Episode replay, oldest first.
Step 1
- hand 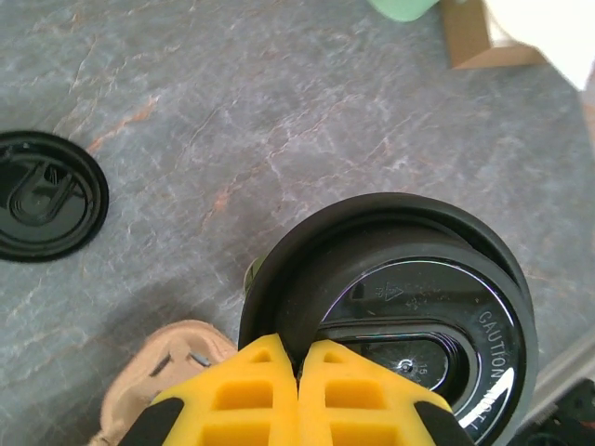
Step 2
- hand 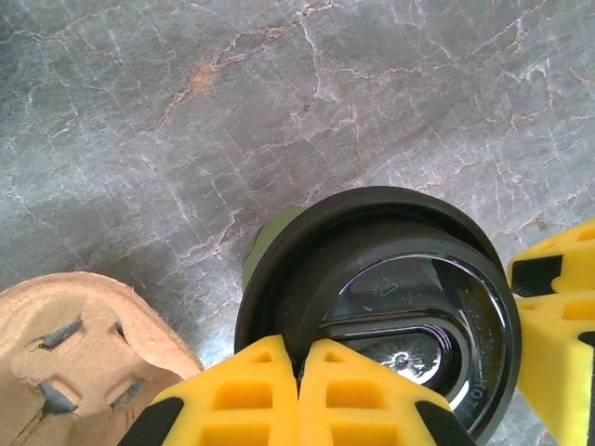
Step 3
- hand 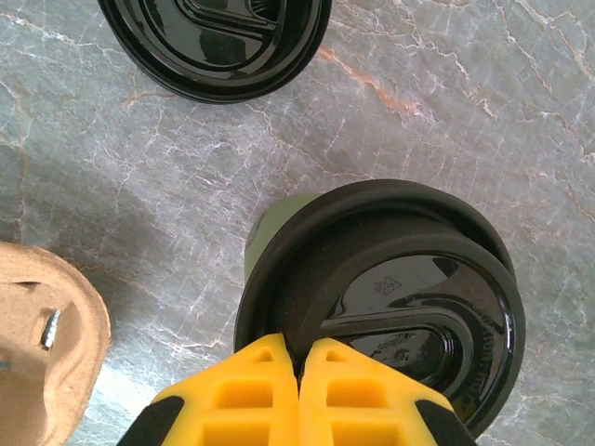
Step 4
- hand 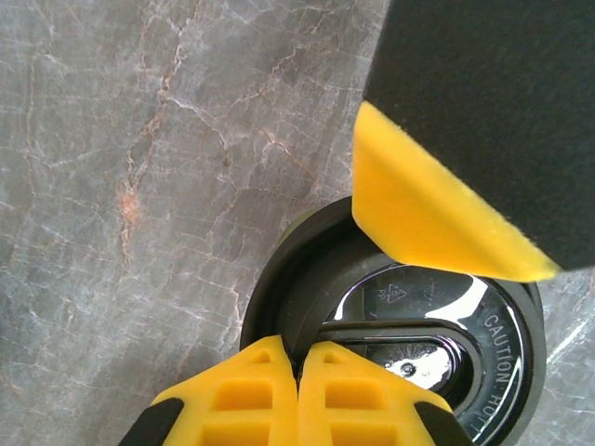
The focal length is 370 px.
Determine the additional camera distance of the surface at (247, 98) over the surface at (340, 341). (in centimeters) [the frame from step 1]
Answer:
25.6
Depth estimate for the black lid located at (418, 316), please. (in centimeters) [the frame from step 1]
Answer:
9.6
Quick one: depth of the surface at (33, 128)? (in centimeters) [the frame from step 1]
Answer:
28.2
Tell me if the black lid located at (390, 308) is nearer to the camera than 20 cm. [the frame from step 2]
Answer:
Yes
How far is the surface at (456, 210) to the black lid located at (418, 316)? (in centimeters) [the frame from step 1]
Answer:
3.2
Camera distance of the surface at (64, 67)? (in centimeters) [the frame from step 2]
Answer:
17.3
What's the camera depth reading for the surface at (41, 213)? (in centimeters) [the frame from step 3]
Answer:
17.7
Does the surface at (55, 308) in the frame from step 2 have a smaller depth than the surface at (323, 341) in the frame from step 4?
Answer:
No
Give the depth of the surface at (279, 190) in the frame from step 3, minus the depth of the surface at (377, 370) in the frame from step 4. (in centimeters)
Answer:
12.8
